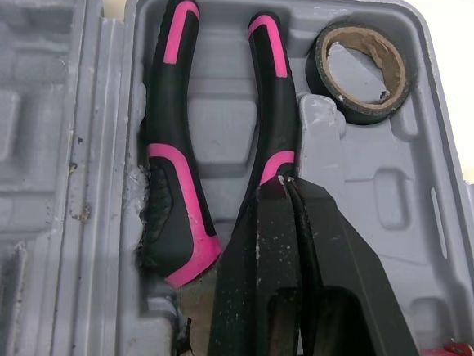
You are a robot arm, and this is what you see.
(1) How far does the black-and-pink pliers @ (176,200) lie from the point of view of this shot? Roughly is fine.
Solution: The black-and-pink pliers @ (176,200) sits about 0.09 metres away.
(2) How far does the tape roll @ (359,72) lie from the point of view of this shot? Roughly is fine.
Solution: The tape roll @ (359,72) sits about 0.13 metres away.
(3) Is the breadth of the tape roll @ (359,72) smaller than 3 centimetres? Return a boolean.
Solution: False
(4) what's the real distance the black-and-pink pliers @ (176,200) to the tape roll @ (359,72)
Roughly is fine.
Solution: My estimate is 0.09 metres.
